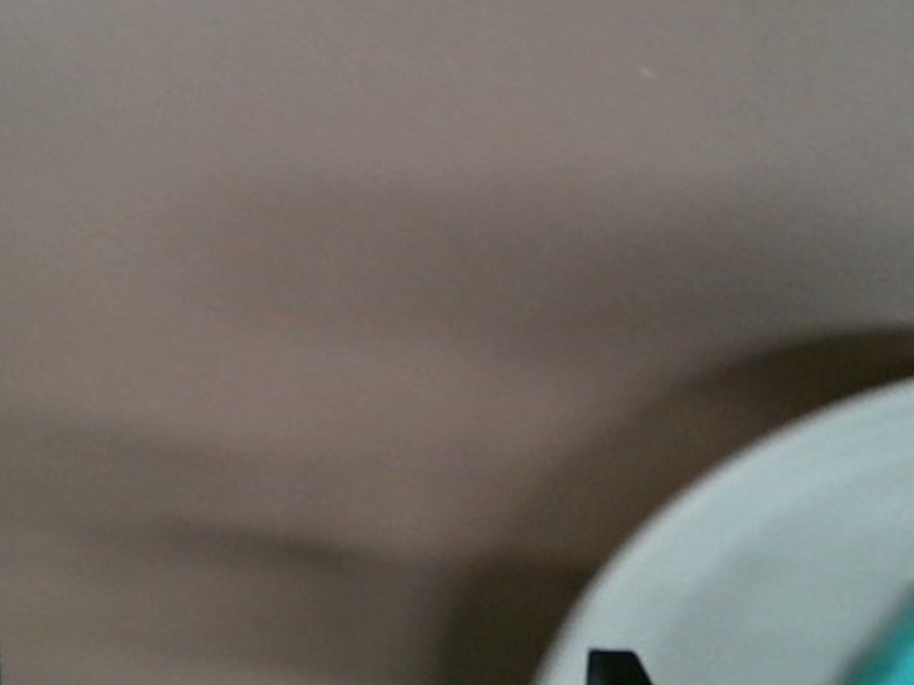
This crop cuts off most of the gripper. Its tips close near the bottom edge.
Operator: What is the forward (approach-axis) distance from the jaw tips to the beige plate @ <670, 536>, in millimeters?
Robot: Around 29 mm
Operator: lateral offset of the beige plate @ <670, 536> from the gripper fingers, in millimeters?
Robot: Right: 70 mm
